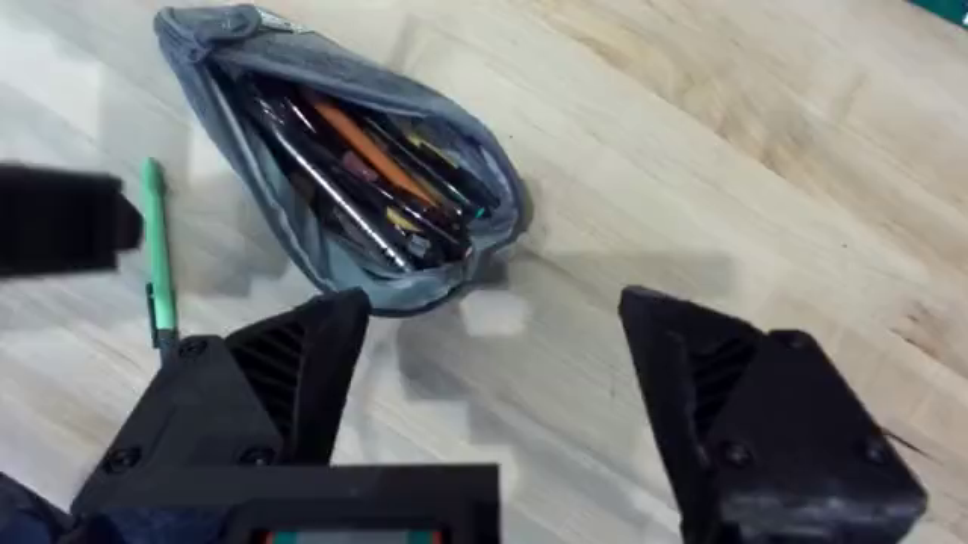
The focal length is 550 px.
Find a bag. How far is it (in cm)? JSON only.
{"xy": [233, 40], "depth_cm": 27.0}
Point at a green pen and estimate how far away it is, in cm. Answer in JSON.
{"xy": [153, 182], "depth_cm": 36.1}
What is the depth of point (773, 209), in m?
0.365
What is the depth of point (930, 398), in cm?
36.7
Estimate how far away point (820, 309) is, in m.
0.367
